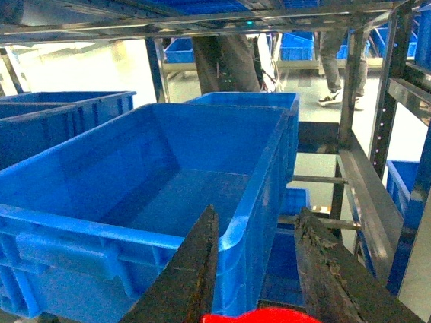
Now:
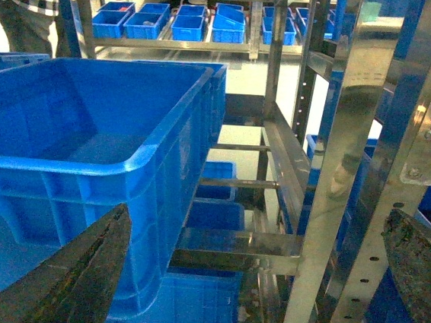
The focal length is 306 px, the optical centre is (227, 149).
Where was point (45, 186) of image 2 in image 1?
[154, 256]
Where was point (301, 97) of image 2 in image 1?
[381, 124]
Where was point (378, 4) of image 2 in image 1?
out of view
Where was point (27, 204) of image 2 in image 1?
[137, 268]
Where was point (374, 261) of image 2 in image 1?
out of view
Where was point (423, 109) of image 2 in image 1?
out of view
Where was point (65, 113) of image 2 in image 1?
[153, 152]
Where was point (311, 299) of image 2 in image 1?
out of view
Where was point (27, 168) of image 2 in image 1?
[140, 241]
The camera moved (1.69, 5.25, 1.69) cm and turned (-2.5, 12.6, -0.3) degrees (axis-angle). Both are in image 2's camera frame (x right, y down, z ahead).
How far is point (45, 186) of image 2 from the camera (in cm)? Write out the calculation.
In image 1: (154, 256)
Lens distortion: small
With the camera's turn undone = (154, 256) rotated by (2.5, -12.6, 0.3) degrees = (79, 249)
Disparity in y = 249 − 186 = 63 px
Pixels from centre = 249 − 149 = 100 px
Depth = (focal length × move down − pixels from centre × move ahead) ÷ disparity = (306 × 5.25 − 100 × 1.69) ÷ 63 = (1606.5 − 169) ÷ 63 = 1437.5 ÷ 63 = 22.8 cm
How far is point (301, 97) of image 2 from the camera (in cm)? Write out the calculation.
In image 1: (381, 124)
Lens distortion: small
With the camera's turn undone = (381, 124) rotated by (2.5, -12.6, 0.3) degrees = (305, 114)
Disparity in y = 114 − 97 = 17 px
Pixels from centre = 114 − 149 = -35 px
Depth = (focal length × move down − pixels from centre × move ahead) ÷ disparity = (306 × 5.25 − (-35) × 1.69) ÷ 17 = (1606.5 − (-59.15)) ÷ 17 = 1665.65 ÷ 17 = 98.0 cm
